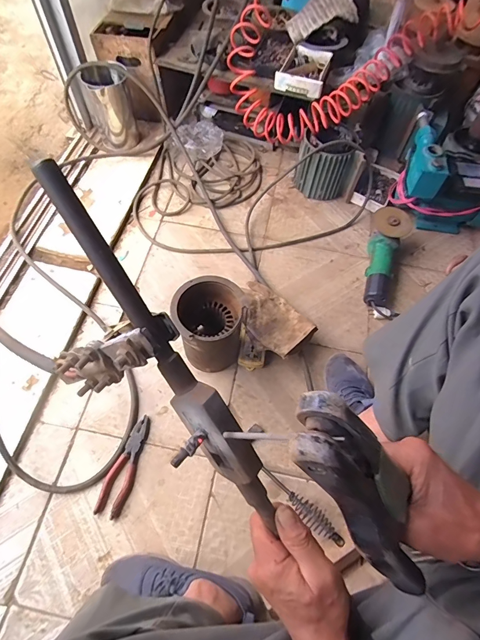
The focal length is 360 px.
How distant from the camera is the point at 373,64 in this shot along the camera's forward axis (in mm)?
1009

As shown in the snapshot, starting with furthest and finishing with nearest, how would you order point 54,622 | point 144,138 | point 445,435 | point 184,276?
point 144,138
point 184,276
point 54,622
point 445,435

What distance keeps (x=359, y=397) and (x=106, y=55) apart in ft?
3.952

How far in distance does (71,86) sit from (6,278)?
618 millimetres

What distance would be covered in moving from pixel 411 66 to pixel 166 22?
0.737 m

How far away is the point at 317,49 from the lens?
1.073m

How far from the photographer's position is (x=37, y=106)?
46.12 inches

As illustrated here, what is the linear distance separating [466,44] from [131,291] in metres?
1.373

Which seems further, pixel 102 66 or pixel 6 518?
pixel 102 66

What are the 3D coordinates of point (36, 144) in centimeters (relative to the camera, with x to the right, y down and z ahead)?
(-63.7, -55.0, 111.9)

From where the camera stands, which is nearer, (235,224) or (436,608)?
(436,608)

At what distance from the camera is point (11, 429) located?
73.1 cm

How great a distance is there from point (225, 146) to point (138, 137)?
28.7 centimetres

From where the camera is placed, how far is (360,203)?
1.095 m

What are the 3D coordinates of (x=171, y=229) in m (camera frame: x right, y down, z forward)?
(-0.196, -0.259, 1.024)

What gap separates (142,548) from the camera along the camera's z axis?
2.157 ft

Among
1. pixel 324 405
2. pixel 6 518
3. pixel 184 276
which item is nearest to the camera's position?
pixel 324 405

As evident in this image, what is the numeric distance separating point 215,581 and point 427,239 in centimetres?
99.8

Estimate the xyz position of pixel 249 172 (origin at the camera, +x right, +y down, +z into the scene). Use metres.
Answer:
(0.030, -0.470, 1.140)

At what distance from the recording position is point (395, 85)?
3.691 feet

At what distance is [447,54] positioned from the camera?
1050 mm

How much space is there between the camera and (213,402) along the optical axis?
0.922 ft

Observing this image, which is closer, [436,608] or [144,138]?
[436,608]
